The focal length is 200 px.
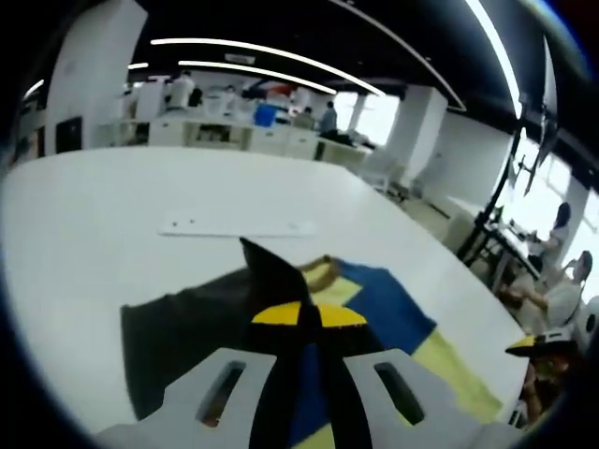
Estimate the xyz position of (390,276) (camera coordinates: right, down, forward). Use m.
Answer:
(0.151, 0.102, 0.328)

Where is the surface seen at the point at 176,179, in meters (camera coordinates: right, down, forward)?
(-0.348, -0.109, 0.440)

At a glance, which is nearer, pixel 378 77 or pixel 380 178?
pixel 380 178

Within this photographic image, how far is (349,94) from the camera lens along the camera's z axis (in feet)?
17.245

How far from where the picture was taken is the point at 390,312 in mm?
253

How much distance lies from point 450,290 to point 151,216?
636mm

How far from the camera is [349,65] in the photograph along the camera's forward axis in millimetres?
3866

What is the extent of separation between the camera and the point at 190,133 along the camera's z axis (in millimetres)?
1978

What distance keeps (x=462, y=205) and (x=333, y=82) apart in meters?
5.811

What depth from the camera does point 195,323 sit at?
0.169 metres

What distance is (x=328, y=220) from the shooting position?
466 mm

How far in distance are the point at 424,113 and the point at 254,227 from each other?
429.5cm

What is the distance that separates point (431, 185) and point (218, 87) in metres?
6.322

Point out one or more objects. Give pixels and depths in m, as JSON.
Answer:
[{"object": "blue garment", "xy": [384, 304], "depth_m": 0.267}, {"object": "sleeve", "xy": [179, 328], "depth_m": 0.155}, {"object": "template", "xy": [234, 229], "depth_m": 0.338}]

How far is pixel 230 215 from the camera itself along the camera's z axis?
0.372 m

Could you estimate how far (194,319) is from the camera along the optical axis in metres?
0.172

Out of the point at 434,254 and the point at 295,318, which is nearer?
the point at 295,318

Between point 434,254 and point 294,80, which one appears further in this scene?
point 294,80
